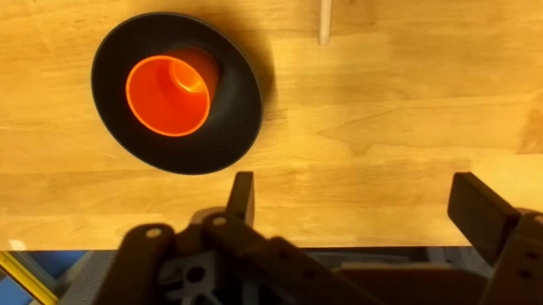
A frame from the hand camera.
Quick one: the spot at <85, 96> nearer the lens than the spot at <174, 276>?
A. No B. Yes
A

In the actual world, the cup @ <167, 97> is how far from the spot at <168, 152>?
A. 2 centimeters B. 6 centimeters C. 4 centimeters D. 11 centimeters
B

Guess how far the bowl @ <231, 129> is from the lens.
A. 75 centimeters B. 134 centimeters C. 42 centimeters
C

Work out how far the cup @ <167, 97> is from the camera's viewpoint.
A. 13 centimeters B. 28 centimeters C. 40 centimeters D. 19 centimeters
C

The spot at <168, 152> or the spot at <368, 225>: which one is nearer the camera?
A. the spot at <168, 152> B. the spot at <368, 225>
A

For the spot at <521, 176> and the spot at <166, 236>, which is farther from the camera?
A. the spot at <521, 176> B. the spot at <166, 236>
A

